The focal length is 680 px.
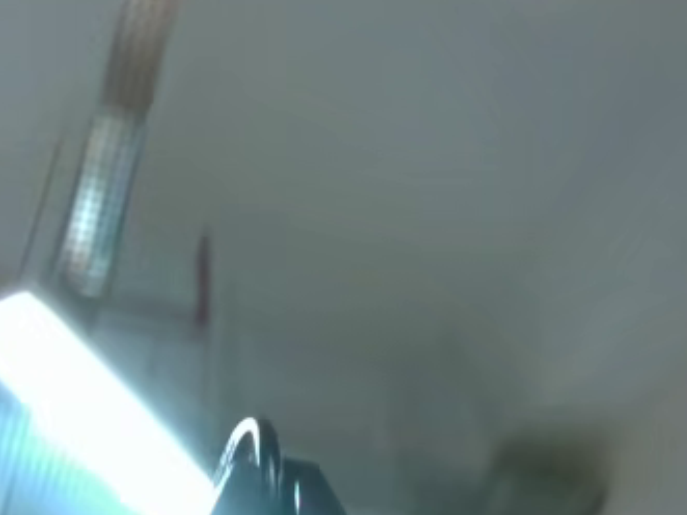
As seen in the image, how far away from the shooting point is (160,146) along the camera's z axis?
159.5 centimetres

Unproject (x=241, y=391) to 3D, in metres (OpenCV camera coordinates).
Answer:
(-0.337, 0.437, 2.190)

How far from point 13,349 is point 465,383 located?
1.588 meters

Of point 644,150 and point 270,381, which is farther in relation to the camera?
point 270,381

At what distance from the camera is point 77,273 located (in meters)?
1.779

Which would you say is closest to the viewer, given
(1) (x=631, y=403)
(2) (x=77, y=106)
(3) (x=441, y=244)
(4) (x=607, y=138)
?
(2) (x=77, y=106)

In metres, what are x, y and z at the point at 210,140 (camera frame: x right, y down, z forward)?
(-0.322, -0.282, 1.596)

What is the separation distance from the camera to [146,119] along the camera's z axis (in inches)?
59.88

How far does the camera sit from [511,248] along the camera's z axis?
2018mm

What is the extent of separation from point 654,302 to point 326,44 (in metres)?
1.412

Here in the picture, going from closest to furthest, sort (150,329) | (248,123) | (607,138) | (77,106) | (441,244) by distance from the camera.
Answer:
(77,106), (248,123), (607,138), (441,244), (150,329)

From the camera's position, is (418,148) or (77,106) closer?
(77,106)

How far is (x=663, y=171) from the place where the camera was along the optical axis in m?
1.806

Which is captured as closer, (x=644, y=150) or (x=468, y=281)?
(x=644, y=150)

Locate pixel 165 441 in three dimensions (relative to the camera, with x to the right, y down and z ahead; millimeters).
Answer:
(-482, 493, 1780)

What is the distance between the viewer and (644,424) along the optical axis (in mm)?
2518

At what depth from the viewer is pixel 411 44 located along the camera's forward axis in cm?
143.5

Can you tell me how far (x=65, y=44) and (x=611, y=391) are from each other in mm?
2154

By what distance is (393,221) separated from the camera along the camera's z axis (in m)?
1.890

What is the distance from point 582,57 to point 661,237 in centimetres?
74.0

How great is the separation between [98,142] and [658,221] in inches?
59.58

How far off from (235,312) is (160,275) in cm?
29.3

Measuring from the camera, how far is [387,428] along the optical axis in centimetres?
238.2
